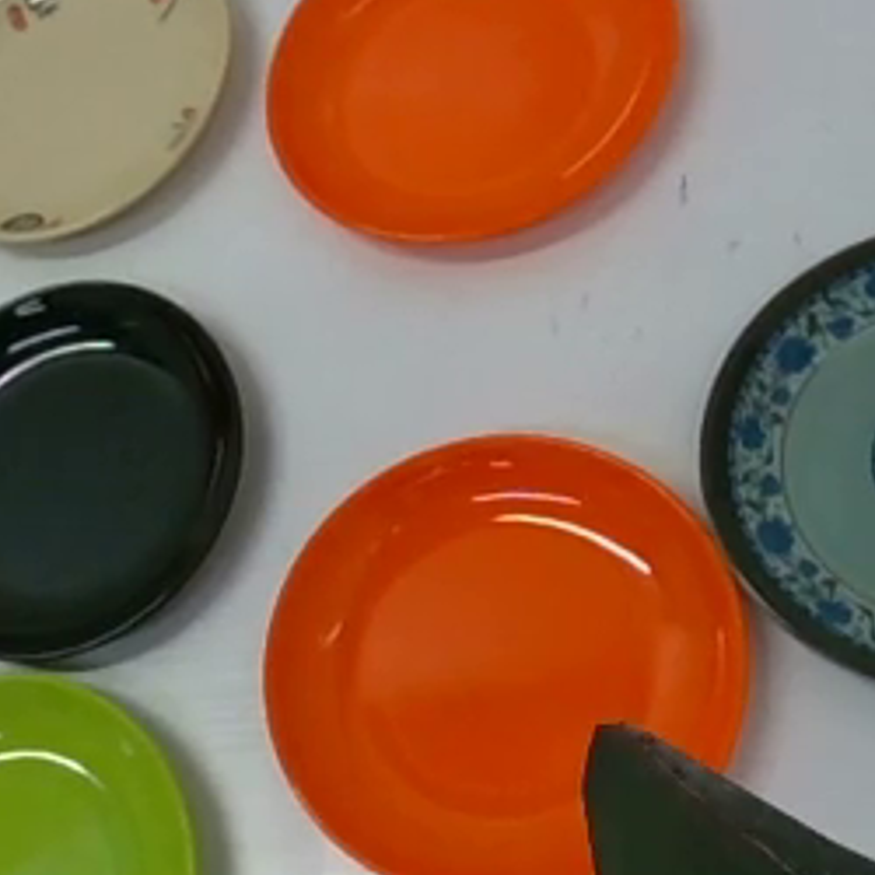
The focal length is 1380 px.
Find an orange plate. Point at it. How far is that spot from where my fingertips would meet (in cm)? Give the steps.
Where the fingertips would meet: at (186, 758), depth ~ 14.9 cm
Orange plate: at (509, 593), depth ~ 44.7 cm
Forward = object depth - fingertip depth = 44.7 - 14.9 = 29.8 cm
Right of the fingertips ~ 9.3 cm
Down from the fingertips ~ -1.5 cm
Total distance = sqrt(forward**2 + right**2 + down**2) = sqrt(29.8**2 + 9.3**2 + (-1.5)**2) = 31.3 cm
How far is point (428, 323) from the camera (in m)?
0.49
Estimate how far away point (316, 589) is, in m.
0.46
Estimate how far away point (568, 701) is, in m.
0.43
